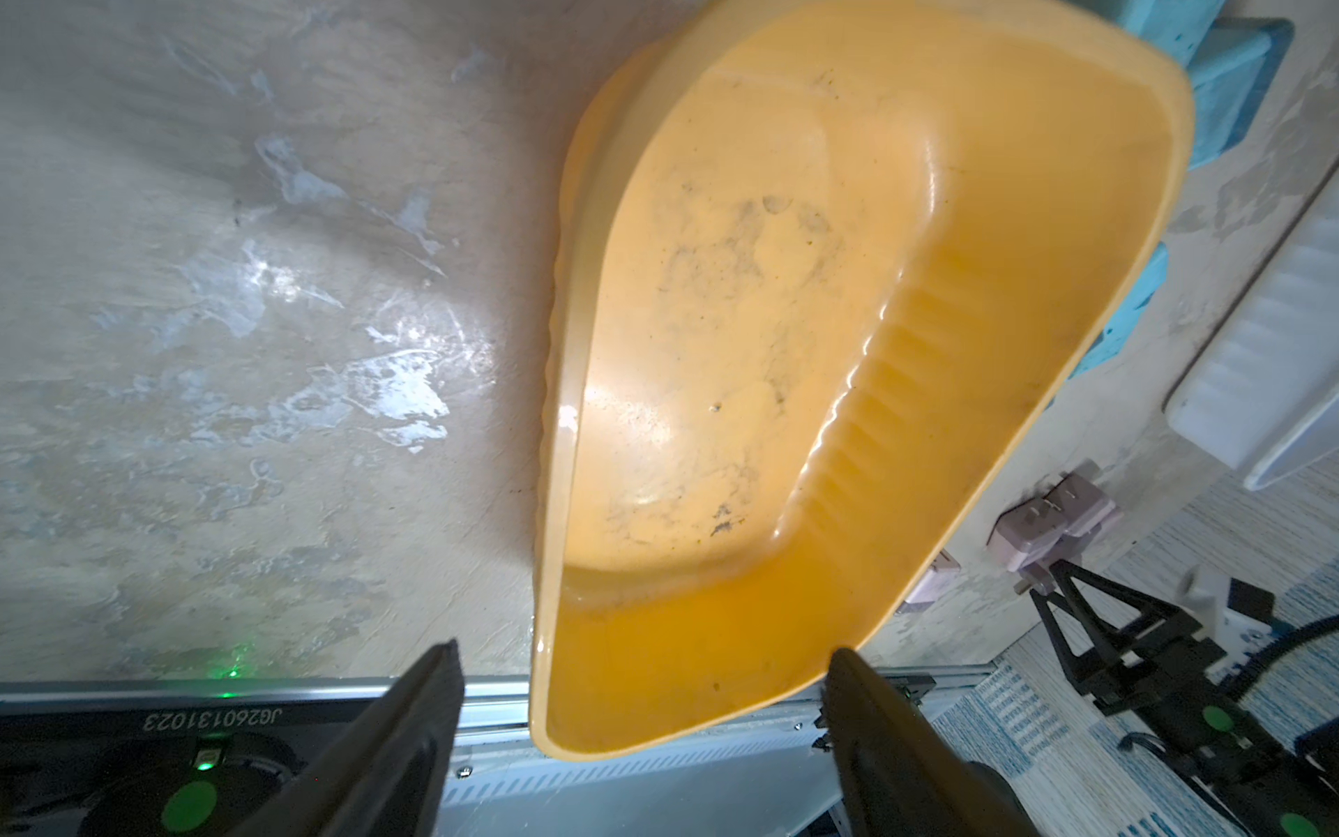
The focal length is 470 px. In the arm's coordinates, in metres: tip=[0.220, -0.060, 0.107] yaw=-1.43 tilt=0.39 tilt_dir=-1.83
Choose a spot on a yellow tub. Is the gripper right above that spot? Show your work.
Yellow tub: at (867, 201)
Where the gripper would land: (559, 408)
Gap right in the picture ≈ 0.112 m
Gap up in the picture ≈ 0.057 m
Picture right, in the arm's axes = (cos(yaw), sin(yaw)) = (cos(-1.43), sin(-1.43)) = (0.140, -0.990)
Picture up, in the arm's axes = (-sin(yaw), cos(yaw)) = (0.990, 0.140)
Move = gap right × picture right + gap up × picture up = 0.112 × (0.140, -0.990) + 0.057 × (0.990, 0.140) = (0.072, -0.103) m
New position = tip + move = (0.220, -0.060) + (0.072, -0.103) = (0.292, -0.163) m
Distance to move = √(0.072² + (-0.103)²) = 0.126 m
Lined up (within 0.02 m)? 0.126 ≥ 0.02, so no
